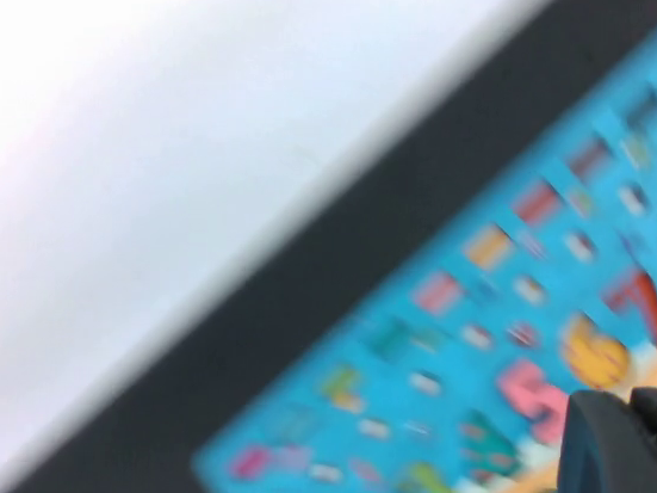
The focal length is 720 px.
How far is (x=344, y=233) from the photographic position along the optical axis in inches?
17.06

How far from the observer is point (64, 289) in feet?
1.426

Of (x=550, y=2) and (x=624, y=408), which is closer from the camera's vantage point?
(x=624, y=408)

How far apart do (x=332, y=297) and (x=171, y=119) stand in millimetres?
137

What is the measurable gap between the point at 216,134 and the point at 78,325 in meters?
0.145

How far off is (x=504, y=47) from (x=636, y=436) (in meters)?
0.360

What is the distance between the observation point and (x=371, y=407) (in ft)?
1.363

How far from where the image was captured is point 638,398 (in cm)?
11.0

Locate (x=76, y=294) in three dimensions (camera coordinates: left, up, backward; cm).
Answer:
(14.9, -2.8, -43.6)

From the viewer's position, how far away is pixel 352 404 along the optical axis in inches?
16.51

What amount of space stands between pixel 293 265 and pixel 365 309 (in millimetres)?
53

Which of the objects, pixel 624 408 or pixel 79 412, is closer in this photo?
pixel 624 408

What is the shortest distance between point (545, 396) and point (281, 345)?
0.510 feet

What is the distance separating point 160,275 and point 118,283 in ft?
0.082

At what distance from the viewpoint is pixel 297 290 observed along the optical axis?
441mm

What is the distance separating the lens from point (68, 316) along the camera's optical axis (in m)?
0.441

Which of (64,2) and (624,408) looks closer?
(624,408)

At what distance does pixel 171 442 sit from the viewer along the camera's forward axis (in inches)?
17.79

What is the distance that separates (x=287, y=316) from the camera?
441mm

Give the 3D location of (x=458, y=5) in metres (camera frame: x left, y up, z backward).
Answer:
(-0.072, 0.133, -0.403)

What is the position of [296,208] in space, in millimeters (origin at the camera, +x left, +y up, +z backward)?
(20, 23, -444)
